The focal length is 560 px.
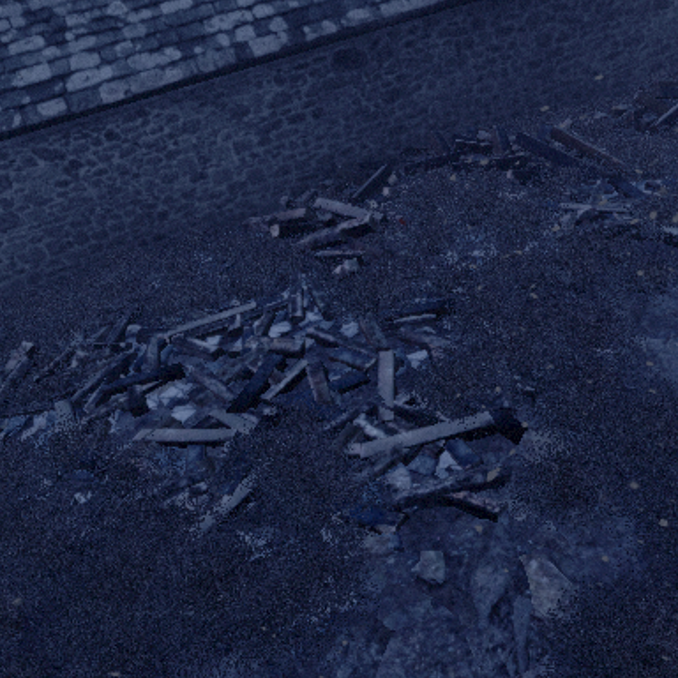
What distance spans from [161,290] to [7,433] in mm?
3217

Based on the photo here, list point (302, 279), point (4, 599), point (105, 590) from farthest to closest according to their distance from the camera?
point (302, 279) → point (4, 599) → point (105, 590)

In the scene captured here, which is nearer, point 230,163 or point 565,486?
point 565,486

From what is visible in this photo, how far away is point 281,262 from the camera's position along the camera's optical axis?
9777 mm

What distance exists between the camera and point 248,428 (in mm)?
6498

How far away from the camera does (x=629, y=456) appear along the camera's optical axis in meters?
5.12

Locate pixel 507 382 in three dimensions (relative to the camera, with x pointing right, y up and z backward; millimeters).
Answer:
(1931, -517, -6253)

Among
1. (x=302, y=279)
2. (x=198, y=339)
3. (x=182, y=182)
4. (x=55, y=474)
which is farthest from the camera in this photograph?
(x=182, y=182)

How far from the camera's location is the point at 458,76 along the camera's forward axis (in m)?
12.0

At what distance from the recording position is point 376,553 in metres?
4.97

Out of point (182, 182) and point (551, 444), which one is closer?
point (551, 444)

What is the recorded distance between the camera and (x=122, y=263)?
11405 millimetres

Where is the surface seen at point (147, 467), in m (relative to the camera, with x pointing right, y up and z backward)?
(-2.19, -1.53, -6.65)

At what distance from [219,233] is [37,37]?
4087mm

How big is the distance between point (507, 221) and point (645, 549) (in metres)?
6.07

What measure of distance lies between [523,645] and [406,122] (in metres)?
10.6

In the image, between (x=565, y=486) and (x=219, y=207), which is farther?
(x=219, y=207)

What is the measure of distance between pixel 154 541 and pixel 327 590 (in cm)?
193

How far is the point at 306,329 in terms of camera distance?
8.47 m

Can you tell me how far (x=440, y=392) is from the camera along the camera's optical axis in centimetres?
620

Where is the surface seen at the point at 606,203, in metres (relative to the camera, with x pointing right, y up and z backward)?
(4.34, 2.12, -9.09)

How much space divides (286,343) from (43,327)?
15.4 feet

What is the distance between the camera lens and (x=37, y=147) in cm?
1066
